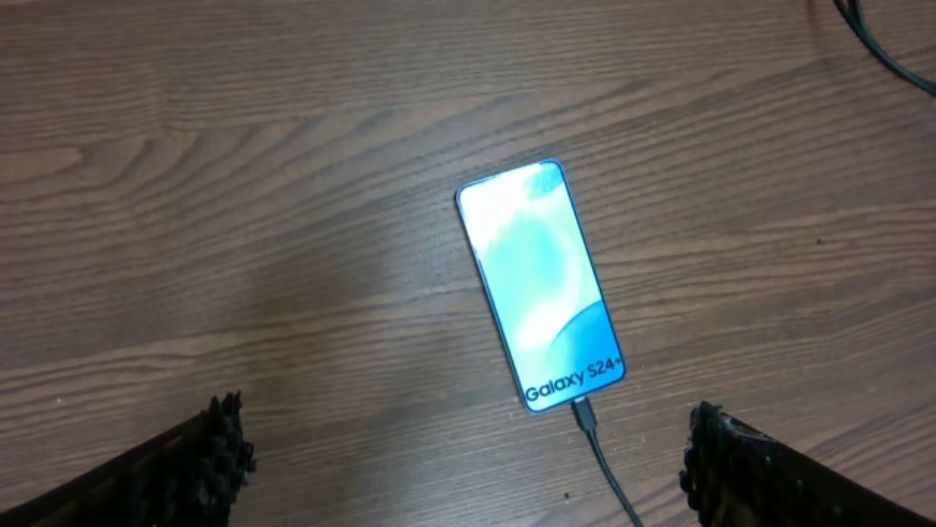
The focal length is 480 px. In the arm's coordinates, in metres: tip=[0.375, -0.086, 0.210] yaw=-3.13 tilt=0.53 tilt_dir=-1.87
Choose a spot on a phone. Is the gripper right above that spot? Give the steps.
Phone: at (515, 204)
Where the gripper would land: (408, 333)
Error right in the image: about 0.069 m
Error up in the image: about 0.084 m
Image right, in the arm's axes = (cos(yaw), sin(yaw)) = (cos(-3.13), sin(-3.13)) = (-1.000, -0.012)
Image up, in the arm's axes = (-sin(yaw), cos(yaw)) = (0.012, -1.000)
Move = error right * image right + error up * image up = 0.069 * (-1.000, -0.012) + 0.084 * (0.012, -1.000) = (-0.068, -0.085) m
New position = tip + move = (0.375, -0.086) + (-0.068, -0.085) = (0.307, -0.171) m
Distance to move = sqrt((-0.068)^2 + (-0.085)^2) = 0.109 m
Lined up (within 0.02 m)? 0.109 >= 0.02, so no
